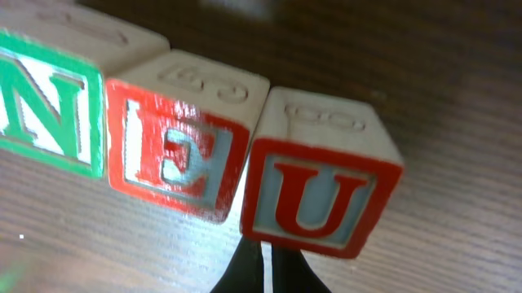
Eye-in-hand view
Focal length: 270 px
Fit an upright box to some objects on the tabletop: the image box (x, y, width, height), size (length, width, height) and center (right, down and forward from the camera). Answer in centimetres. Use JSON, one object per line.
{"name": "wooden letter block", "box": [107, 50, 162, 172], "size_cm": [2.9, 2.8, 3.1], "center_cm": [-1.6, -0.5, 6.9]}

